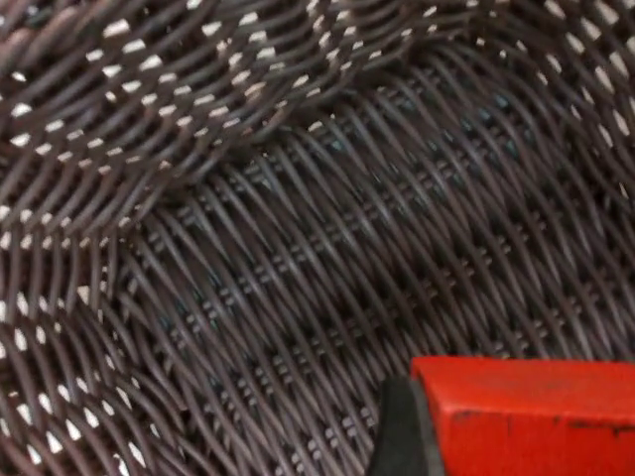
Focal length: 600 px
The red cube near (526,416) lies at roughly 9.1 centimeters from the camera.
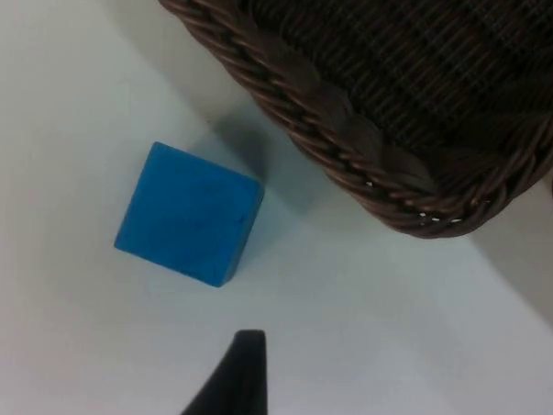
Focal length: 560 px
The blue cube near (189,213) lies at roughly 23.8 centimeters from the camera.
